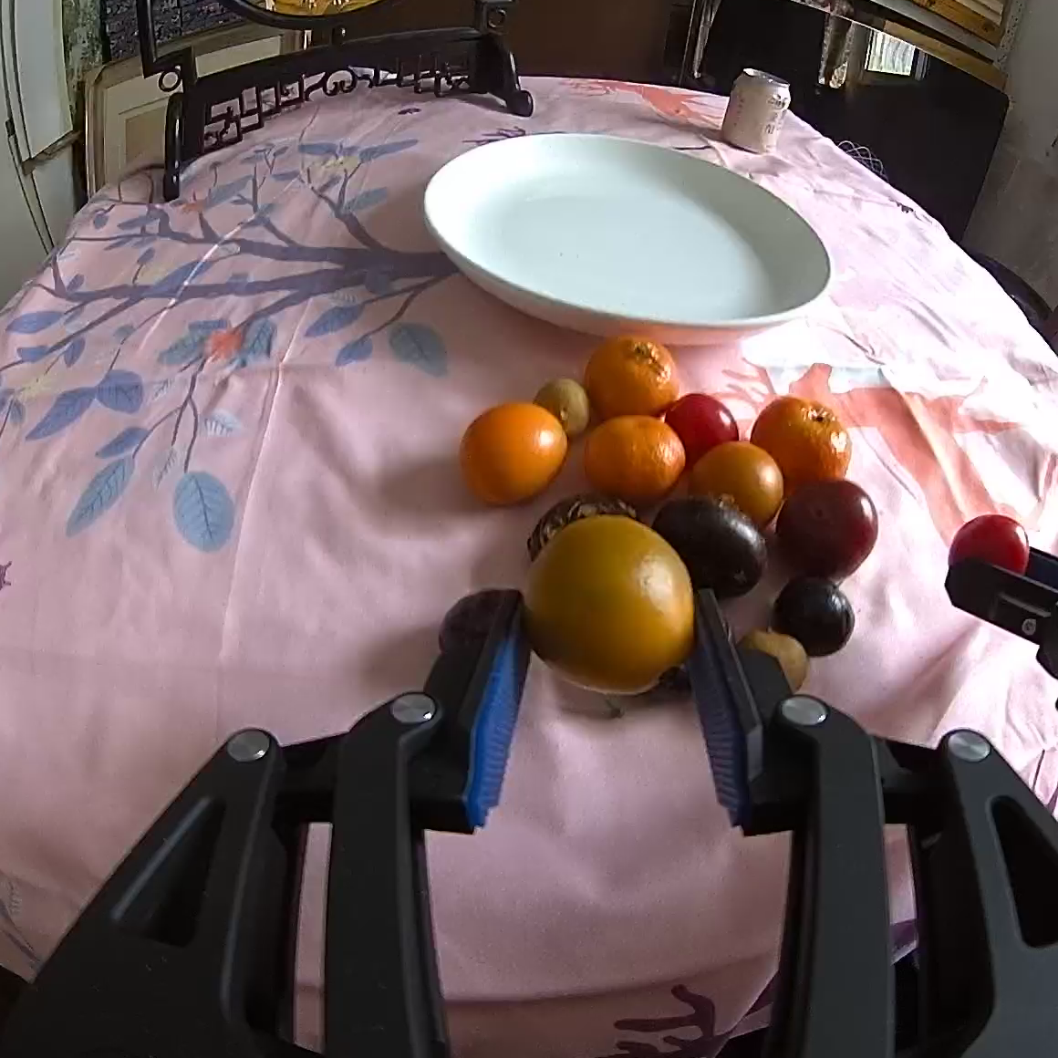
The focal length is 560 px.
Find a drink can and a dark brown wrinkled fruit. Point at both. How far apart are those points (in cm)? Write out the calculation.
Drink can: pixel (760, 98), depth: about 49.1 cm
Dark brown wrinkled fruit: pixel (720, 546), depth: about 17.7 cm
Offset in the image plane: about 43.4 cm
Depth offset = 49.1 - 17.7 = 31.4 cm
Distance = sqrt(offset in the image plane^2 + depth offset^2) = sqrt(43.4^2 + 31.4^2) = 53.6 cm
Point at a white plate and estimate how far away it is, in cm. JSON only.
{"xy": [597, 233], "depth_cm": 34.1}
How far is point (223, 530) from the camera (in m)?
0.180
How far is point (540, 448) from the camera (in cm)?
20.1
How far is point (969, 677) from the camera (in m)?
0.179
